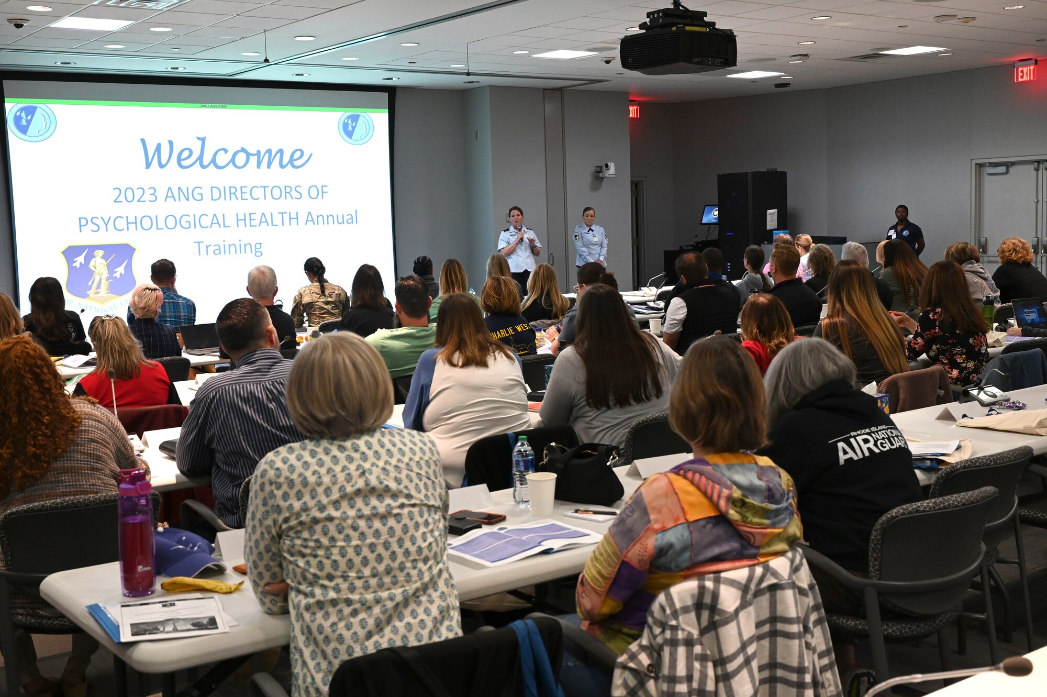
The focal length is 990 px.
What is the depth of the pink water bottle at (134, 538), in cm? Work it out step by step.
Endpoints: (134, 483), (138, 597)
True span: about 25.0 cm
Apparent span = sqrt((138 - 134)^2 + (597 - 483)^2) = 114 px
Distance = focal length * true span / apparent span = 990 * 25.0 / 114 = 217.1 cm
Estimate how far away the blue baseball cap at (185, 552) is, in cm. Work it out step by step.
Endpoints: (155, 566), (224, 566)
True span: about 16.3 cm
Apparent span = 224 - 155 = 69 px
Distance = focal length * true span / apparent span = 990 * 16.3 / 69 = 233.9 cm
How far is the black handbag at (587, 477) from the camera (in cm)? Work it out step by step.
Endpoints: (540, 468), (613, 469)
True span: about 20.5 cm
Apparent span = sqrt((613 - 540)^2 + (469 - 468)^2) = 73 px
Distance = focal length * true span / apparent span = 990 * 20.5 / 73 = 278.0 cm
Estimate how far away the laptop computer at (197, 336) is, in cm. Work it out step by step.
Endpoints: (182, 338), (218, 338)
True span: about 25.4 cm
Apparent span = 218 - 182 = 36 px
Distance = focal length * true span / apparent span = 990 * 25.4 / 36 = 698.5 cm
